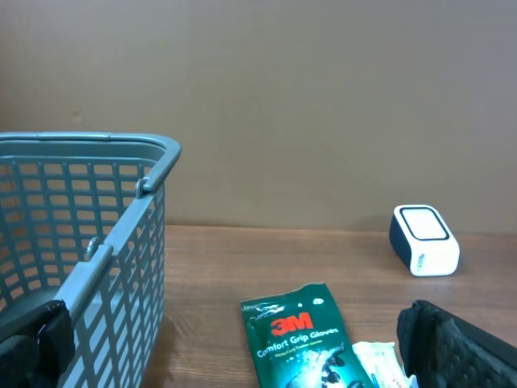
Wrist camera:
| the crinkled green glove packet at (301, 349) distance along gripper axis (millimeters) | 243 |
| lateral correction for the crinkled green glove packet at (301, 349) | right |
